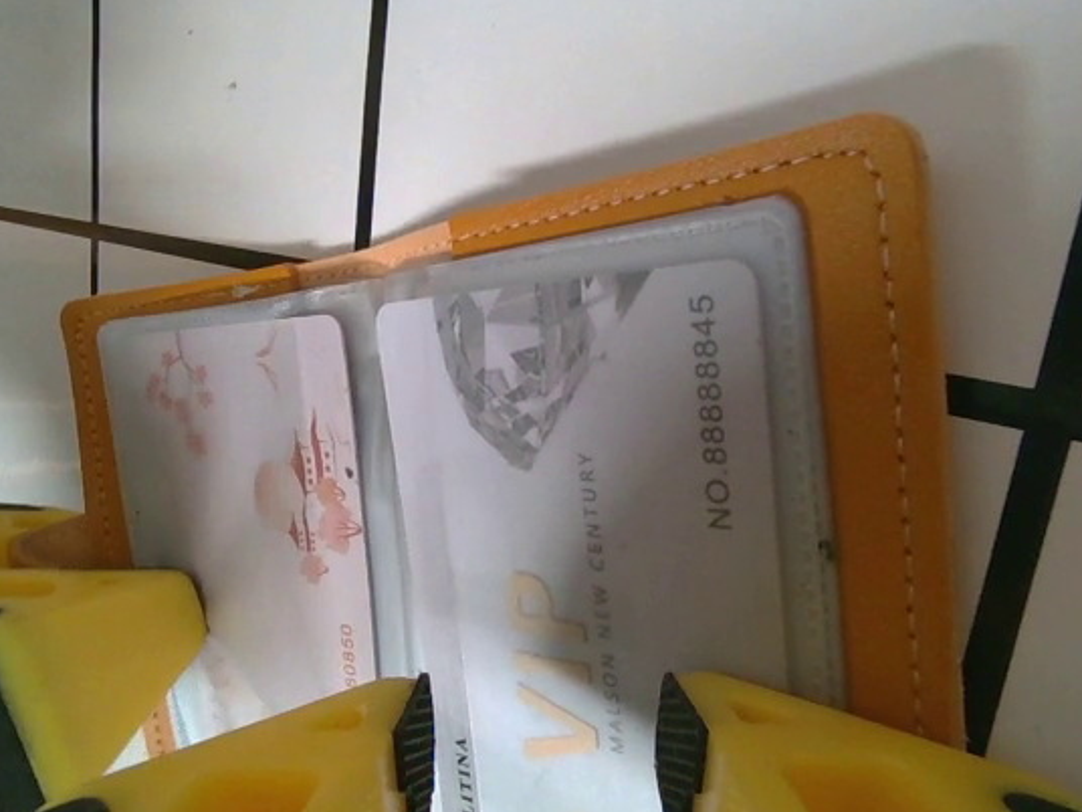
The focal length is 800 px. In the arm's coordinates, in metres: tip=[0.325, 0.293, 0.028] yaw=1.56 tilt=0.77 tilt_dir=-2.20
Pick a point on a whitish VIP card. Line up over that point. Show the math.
Whitish VIP card: pixel (594, 516)
Where the gripper would land: (587, 696)
Offset right in the picture ~ 0.004 m
Offset up in the picture ~ 0.024 m
Picture right, in the arm's axes = (cos(yaw), sin(yaw)) = (cos(1.56), sin(1.56)) = (0.011, 1.000)
Picture up, in the arm's axes = (-sin(yaw), cos(yaw)) = (-1.000, 0.011)
Move = offset right * picture right + offset up * picture up = 0.004 * (0.011, 1.000) + 0.024 * (-1.000, 0.011) = (-0.024, 0.004) m
Goal = tip + move = (0.325, 0.293) + (-0.024, 0.004) = (0.301, 0.297) m
Distance to move = sqrt((-0.024)**2 + 0.004**2) = 0.024 m
Already lined up (within 0.02 m)? 0.024 >= 0.02, so no
